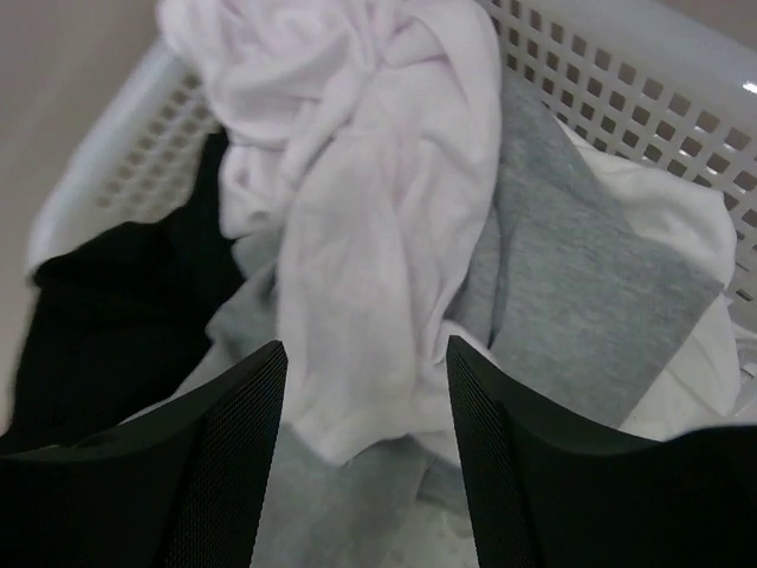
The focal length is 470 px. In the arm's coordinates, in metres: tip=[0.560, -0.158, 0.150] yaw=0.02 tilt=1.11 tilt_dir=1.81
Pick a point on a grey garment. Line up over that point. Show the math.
Grey garment: at (568, 297)
Going straight down, the gripper lands at: (405, 353)
Error right in the picture ≈ 0.060 m
Error up in the picture ≈ 0.020 m
Picture right, in the arm's axes = (cos(yaw), sin(yaw)) = (cos(0.02), sin(0.02)) = (1.000, 0.020)
Picture up, in the arm's axes = (-sin(yaw), cos(yaw)) = (-0.020, 1.000)
Move = error right * picture right + error up * picture up = 0.060 * (1.000, 0.020) + 0.020 * (-0.020, 1.000) = (0.060, 0.021) m
Target = tip + move = (0.560, -0.158) + (0.060, 0.021) = (0.620, -0.137) m
Distance to move = sqrt(0.060^2 + 0.021^2) = 0.064 m
Lined up already (within 0.02 m)? 0.064 >= 0.02, so no
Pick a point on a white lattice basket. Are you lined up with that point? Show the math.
White lattice basket: at (597, 83)
Going straight down, the gripper lands at: (405, 353)
Error right in the picture ≈ 0.078 m
Error up in the picture ≈ 0.093 m
Picture right, in the arm's axes = (cos(yaw), sin(yaw)) = (cos(0.02), sin(0.02)) = (1.000, 0.020)
Picture up, in the arm's axes = (-sin(yaw), cos(yaw)) = (-0.020, 1.000)
Move = error right * picture right + error up * picture up = 0.078 * (1.000, 0.020) + 0.093 * (-0.020, 1.000) = (0.076, 0.095) m
Target = tip + move = (0.560, -0.158) + (0.076, 0.095) = (0.636, -0.063) m
Distance to move = sqrt(0.076^2 + 0.095^2) = 0.122 m
Lined up (within 0.02 m)? 0.122 >= 0.02, so no
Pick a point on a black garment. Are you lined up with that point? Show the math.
Black garment: at (108, 321)
Going straight down, the gripper lands at: (405, 353)
Error right in the picture ≈ -0.130 m
Error up in the picture ≈ 0.017 m
Picture right, in the arm's axes = (cos(yaw), sin(yaw)) = (cos(0.02), sin(0.02)) = (1.000, 0.020)
Picture up, in the arm's axes = (-sin(yaw), cos(yaw)) = (-0.020, 1.000)
Move = error right * picture right + error up * picture up = -0.130 * (1.000, 0.020) + 0.017 * (-0.020, 1.000) = (-0.130, 0.014) m
Target = tip + move = (0.560, -0.158) + (-0.130, 0.014) = (0.430, -0.144) m
Distance to move = sqrt((-0.130)^2 + 0.014^2) = 0.131 m
Lined up (within 0.02 m)? 0.131 >= 0.02, so no
